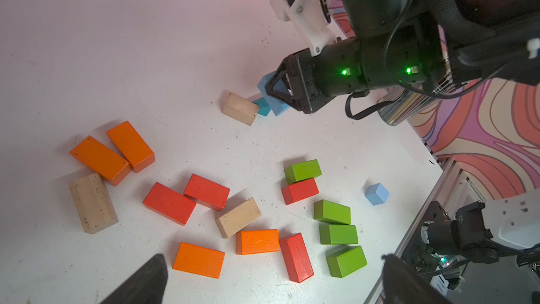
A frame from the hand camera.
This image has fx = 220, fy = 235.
how much to nudge the hand left or right for the light blue wooden brick at (376,193)
(in cm) Answer: right: 21.5 centimetres
Guess how far the orange brick at (93,154) is from the lens. (in cm) Answer: 27.1 centimetres
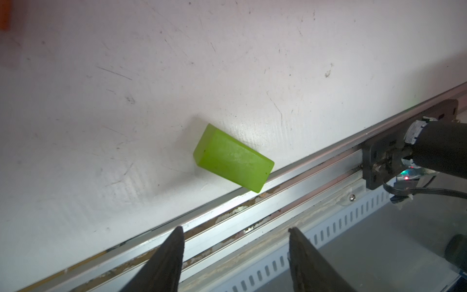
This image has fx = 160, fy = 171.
how much to nudge the hand left or right for the bright green wooden block
(in cm) Answer: left: 0.9 centimetres
Guess how far the bright green wooden block is from the lens. (in cm) Answer: 12.7 centimetres
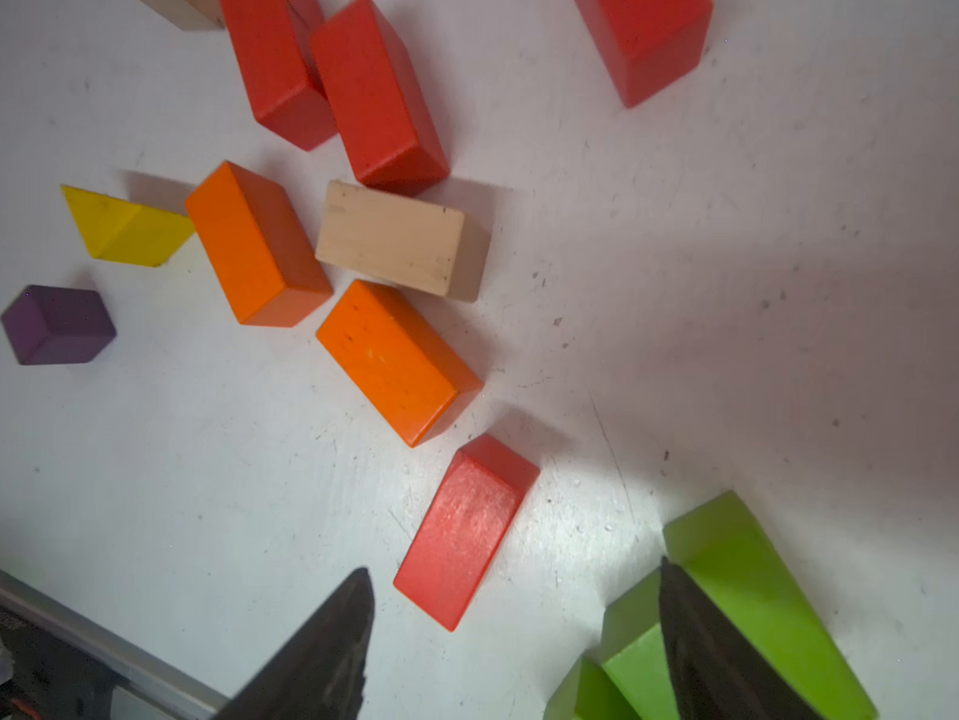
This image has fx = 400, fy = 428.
how much to nudge the hand left or right for the red brick at (489,478)
(in cm) Answer: left: 1.3 centimetres
Guess how far the green brick at (585,698) is from the lens. (in cm) Answer: 14.9 centimetres
